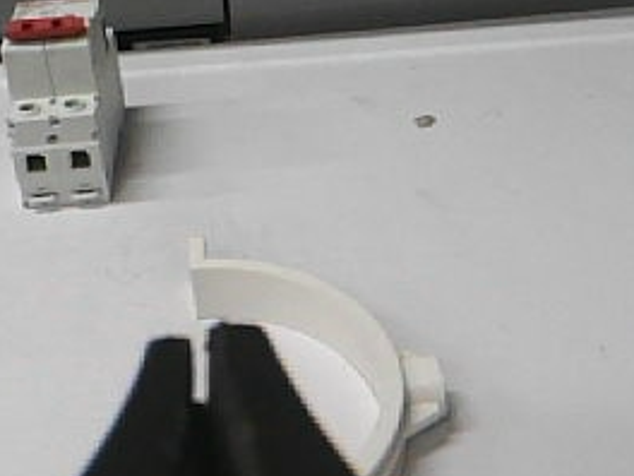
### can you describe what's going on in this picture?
a black gripper reaches in from the bottom over a white surface, close to a curved white plastic piece. a white-grey circuit breaker with a red switch stands further back on the left. the rest of the surface is mostly empty apart from a few small marks.

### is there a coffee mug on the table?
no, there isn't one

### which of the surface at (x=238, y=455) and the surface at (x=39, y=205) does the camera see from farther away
the surface at (x=39, y=205)

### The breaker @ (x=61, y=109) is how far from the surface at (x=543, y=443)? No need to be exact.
8 in

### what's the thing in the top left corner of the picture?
a circuit breaker

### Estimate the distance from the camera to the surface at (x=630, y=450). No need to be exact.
14 in

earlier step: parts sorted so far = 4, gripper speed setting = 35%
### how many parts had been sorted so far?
4 parts

